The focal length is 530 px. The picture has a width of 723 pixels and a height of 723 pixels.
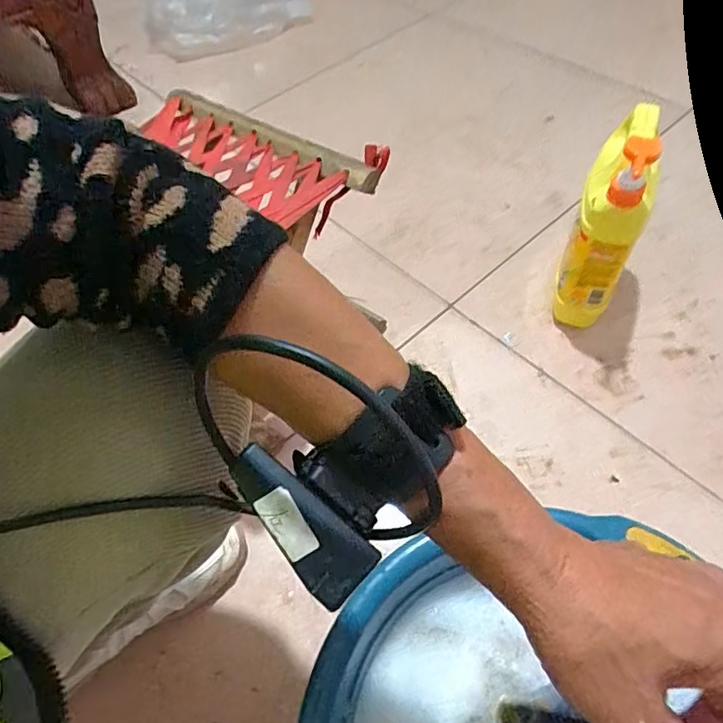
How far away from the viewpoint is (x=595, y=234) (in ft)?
1.82

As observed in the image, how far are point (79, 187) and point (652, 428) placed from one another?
0.62m

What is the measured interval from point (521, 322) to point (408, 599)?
1.308 feet

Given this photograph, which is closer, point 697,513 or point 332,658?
point 332,658

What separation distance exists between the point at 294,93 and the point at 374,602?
108.7cm

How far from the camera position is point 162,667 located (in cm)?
50.0

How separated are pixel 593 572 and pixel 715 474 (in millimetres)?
475

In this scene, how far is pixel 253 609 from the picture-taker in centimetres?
52.5

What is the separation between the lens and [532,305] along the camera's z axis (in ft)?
2.35

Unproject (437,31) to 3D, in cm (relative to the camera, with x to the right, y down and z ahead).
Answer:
(17.5, -75.8, 122.3)

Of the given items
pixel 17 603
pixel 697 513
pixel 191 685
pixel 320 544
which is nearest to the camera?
pixel 320 544

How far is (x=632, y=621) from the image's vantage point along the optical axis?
189 millimetres

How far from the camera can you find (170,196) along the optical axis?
0.18 metres

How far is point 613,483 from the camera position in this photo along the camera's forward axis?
568 millimetres

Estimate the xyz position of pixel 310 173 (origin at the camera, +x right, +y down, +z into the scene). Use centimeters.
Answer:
(-4.9, -18.0, 50.8)

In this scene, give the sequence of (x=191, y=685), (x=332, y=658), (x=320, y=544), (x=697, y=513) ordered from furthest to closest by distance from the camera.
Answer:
(x=697, y=513), (x=191, y=685), (x=332, y=658), (x=320, y=544)

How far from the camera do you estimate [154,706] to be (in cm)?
48.2

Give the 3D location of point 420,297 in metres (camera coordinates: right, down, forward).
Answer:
(0.081, -0.089, 0.735)

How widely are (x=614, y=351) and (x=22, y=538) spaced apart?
0.64 metres

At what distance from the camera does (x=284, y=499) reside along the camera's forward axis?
0.689ft

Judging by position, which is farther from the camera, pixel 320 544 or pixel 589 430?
pixel 589 430

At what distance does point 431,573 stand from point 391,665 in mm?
78

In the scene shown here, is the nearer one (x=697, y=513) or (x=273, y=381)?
(x=273, y=381)
